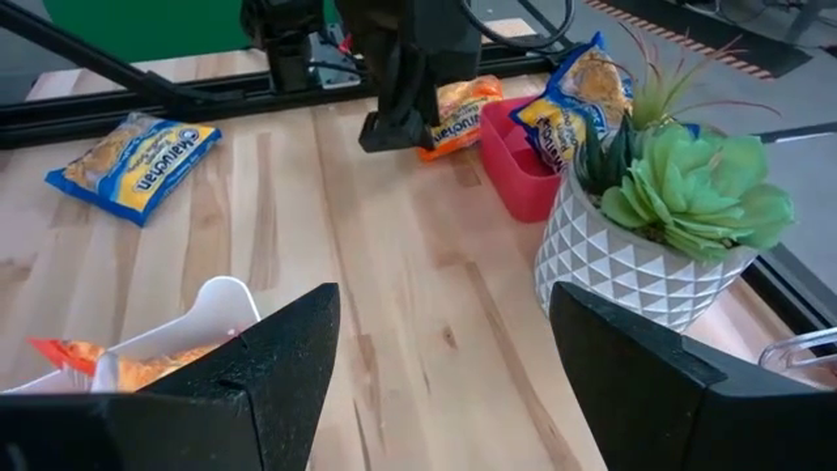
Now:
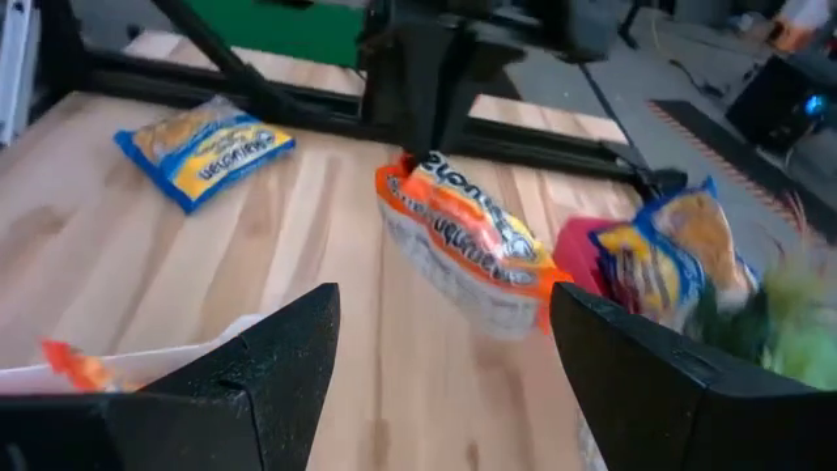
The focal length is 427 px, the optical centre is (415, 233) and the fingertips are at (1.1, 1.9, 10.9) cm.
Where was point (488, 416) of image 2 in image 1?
[453, 300]
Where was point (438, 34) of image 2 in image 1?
out of view
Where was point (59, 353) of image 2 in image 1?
[53, 346]
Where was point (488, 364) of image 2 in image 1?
[445, 260]
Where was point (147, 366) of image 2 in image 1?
[142, 348]
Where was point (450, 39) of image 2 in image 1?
out of view
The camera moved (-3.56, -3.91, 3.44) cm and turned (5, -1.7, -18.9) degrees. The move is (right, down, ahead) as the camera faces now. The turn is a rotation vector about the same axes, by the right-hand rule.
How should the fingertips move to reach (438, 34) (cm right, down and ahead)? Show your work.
Same point in image 1: out of view, so can't triangulate
Depth ~ 18.9 cm
Right of the camera = (x - centre x) * depth / focal length = (438 - 415) * 18.9 / 427 = 1.0 cm
Down from the camera = (y - centre y) * depth / focal length = (34 - 233) * 18.9 / 427 = -8.8 cm
Offset = (right, down, depth) - fingertips = (1.0, -8.8, 18.9) - (1.1, 1.9, 10.9) = (-0.1, -10.7, 8.0) cm
Would closing now pinch that exact spot? no
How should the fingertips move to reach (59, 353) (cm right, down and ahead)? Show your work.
Same point in image 1: (53, 346)
Lens distortion: small
Without the rotation = (53, 346) rotated by (-5, 1.7, 18.9) degrees = (46, 261)
Shift in y = 261 - 353 = -92 px
Pixels from centre = 261 - 233 = 28 px
Depth = (focal length * move down - pixels from centre * move ahead) / shift = (427 * (-3.91) - 28 * 3.44) / (-92) = (-1669.57 - 96.32) / (-92) = -1765.89 / (-92) = 19.2 cm
Right of the camera ~ -16.2 cm
Down from the camera ~ 5.5 cm
Offset = (right, down, depth) - fingertips = (-16.2, 5.5, 19.2) - (1.1, 1.9, 10.9) = (-17.3, 3.6, 8.3) cm
Would closing now pinch that exact spot? no
